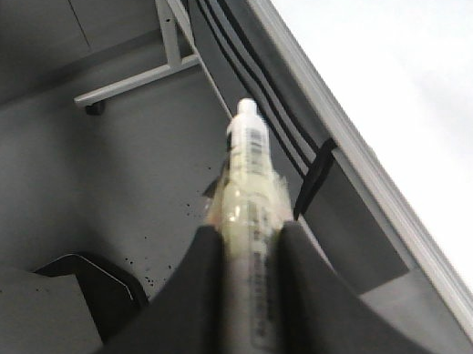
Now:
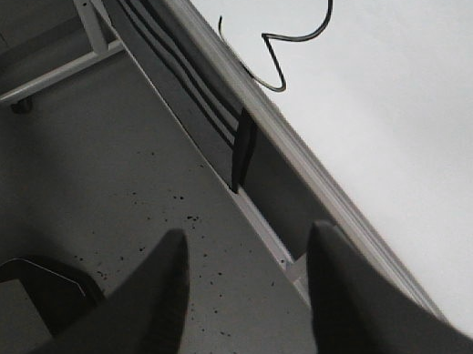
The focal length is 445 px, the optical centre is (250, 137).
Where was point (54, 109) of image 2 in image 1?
[124, 115]
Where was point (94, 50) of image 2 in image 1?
[168, 63]
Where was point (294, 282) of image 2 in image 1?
hidden
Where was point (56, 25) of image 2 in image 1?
[137, 37]
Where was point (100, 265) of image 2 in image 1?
[148, 271]
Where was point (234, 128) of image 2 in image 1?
[310, 160]
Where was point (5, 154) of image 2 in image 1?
[74, 151]
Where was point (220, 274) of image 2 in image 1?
hidden
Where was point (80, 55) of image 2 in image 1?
[154, 66]
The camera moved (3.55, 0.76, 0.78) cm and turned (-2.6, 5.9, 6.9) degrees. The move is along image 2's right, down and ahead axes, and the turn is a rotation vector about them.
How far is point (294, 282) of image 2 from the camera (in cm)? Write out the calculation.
Same point in image 1: hidden, so can't triangulate
Estimated depth ≈ 66.5 cm
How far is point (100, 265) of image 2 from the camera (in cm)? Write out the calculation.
Same point in image 1: (148, 271)
Lens distortion: small
Without the rotation = (148, 271) rotated by (2.6, -5.9, -6.9) degrees = (116, 267)
Disparity in x = 116 - 100 = 16 px
Pixels from centre = 116 - 250 = -134 px
Depth = (focal length * move right - pixels from centre * move ahead) / disparity = (445 * 3.55 - (-134) * 0.78) / 16 = (1579.75 - (-104.52)) / 16 = 1684.27 / 16 = 105.3 cm
